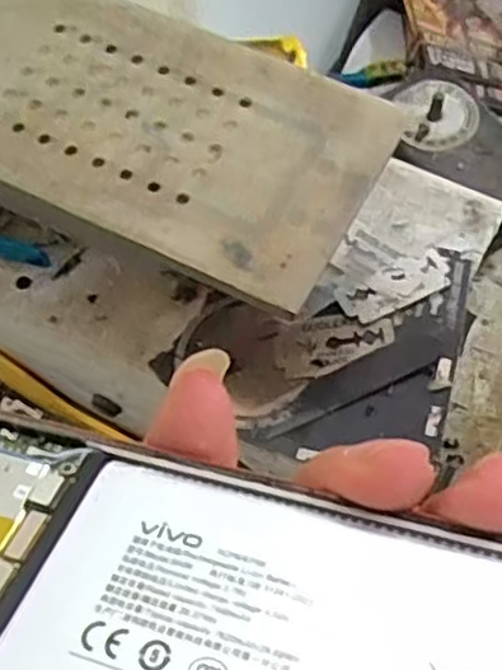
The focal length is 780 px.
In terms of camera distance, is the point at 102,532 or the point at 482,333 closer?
the point at 102,532

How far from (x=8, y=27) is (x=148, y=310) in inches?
4.10

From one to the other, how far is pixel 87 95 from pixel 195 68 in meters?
0.036

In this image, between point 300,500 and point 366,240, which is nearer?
point 300,500

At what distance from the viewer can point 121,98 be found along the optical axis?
26.7 cm

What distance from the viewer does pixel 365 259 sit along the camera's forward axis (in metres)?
0.291

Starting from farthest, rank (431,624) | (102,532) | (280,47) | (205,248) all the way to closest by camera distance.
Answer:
(280,47), (205,248), (102,532), (431,624)

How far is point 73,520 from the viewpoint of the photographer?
0.137 meters

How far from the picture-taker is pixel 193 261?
23.6 centimetres

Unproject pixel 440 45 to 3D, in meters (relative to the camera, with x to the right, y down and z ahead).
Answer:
(0.211, -0.316, 0.908)

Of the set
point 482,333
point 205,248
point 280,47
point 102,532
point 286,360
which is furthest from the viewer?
point 280,47

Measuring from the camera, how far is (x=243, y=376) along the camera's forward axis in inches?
10.81

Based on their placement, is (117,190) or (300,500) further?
(117,190)

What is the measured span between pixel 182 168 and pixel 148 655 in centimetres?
16.9

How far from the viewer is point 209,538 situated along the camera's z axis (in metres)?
0.130

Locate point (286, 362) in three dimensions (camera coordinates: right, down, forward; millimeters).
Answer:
(13, 10, 275)

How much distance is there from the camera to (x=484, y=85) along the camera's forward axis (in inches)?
35.57

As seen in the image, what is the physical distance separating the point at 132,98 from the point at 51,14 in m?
0.047

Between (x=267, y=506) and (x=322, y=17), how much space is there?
1.148m

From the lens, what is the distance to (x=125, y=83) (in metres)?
0.269

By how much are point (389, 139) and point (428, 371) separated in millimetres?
77

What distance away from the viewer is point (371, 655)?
111mm

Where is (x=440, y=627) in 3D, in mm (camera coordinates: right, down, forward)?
(29, 44, 113)
